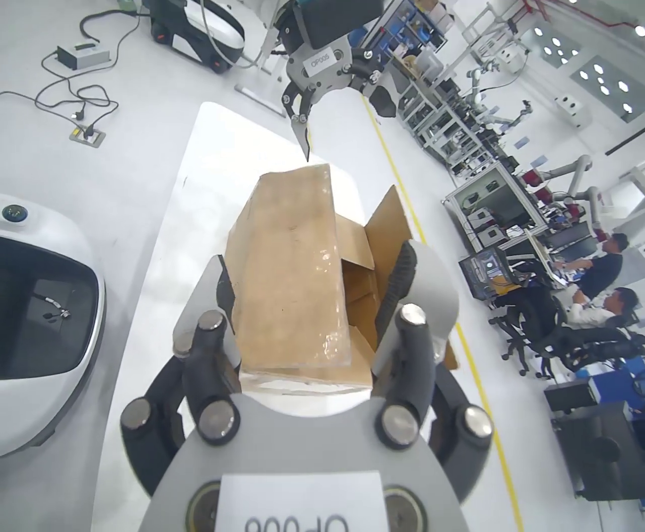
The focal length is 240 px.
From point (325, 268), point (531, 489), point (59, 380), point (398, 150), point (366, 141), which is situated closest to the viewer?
point (325, 268)

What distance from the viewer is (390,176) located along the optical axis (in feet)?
9.538

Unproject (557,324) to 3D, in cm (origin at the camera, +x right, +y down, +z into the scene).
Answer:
(234.4, 59.7, 209.7)

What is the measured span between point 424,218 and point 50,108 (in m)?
3.175

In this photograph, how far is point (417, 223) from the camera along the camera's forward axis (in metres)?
2.677

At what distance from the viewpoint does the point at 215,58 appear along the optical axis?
1821 millimetres

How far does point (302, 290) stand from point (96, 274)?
24.44 inches

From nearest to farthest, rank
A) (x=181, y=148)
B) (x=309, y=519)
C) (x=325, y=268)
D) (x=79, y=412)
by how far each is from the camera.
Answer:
(x=309, y=519)
(x=325, y=268)
(x=79, y=412)
(x=181, y=148)

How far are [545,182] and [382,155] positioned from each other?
2359mm

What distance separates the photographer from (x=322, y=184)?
36.3cm

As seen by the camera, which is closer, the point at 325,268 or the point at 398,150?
the point at 325,268

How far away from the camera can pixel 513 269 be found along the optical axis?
2614 millimetres

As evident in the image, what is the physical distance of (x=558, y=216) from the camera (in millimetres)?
2719

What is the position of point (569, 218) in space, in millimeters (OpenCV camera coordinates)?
(3160, -516, 2655)

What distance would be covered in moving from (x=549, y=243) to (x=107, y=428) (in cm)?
375.8

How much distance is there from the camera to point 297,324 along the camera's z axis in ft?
0.846

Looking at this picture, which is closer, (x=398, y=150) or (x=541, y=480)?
(x=541, y=480)

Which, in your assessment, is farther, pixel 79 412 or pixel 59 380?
pixel 79 412

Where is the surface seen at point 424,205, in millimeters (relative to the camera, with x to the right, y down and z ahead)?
(1484, -721, 3080)

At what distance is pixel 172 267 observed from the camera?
0.415m

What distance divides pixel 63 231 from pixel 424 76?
18.382ft

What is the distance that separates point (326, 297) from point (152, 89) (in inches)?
72.98

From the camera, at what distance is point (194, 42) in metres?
1.688
